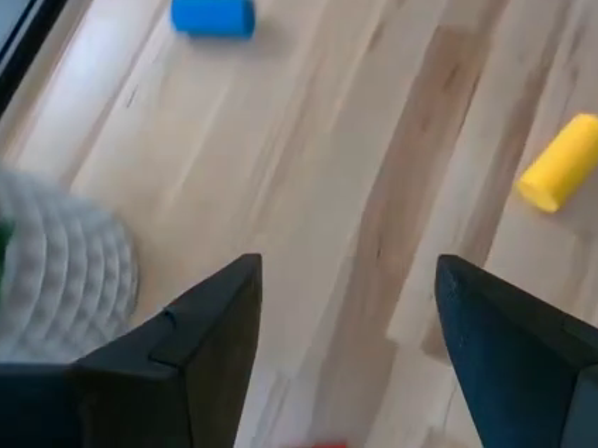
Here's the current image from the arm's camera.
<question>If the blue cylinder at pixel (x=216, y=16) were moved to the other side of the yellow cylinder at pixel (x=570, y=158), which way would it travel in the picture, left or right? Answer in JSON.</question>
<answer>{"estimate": "right"}</answer>
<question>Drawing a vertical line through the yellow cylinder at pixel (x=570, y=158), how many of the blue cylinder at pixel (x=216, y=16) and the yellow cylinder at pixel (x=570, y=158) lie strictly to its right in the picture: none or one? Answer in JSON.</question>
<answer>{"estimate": "none"}</answer>
